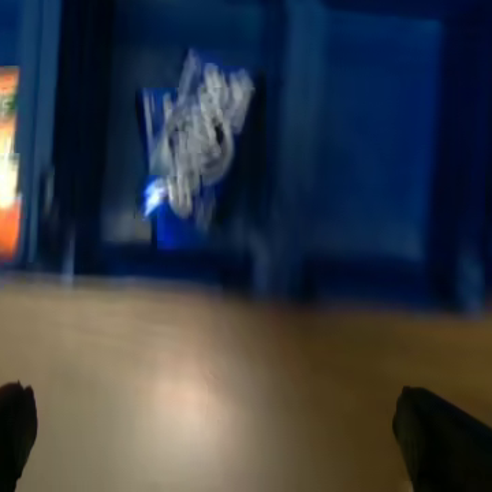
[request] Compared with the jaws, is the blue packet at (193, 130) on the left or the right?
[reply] left
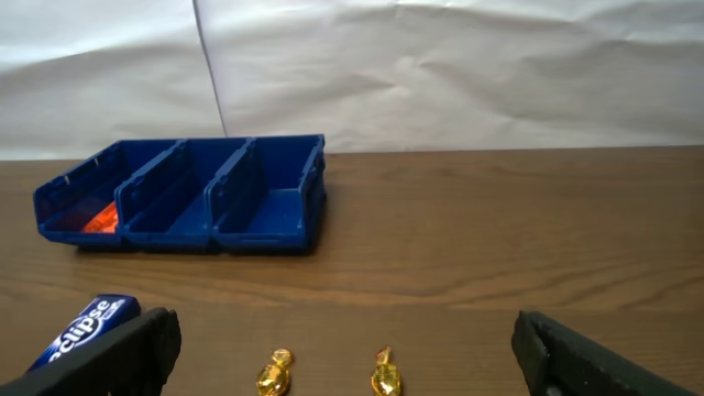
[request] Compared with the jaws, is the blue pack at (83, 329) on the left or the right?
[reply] left
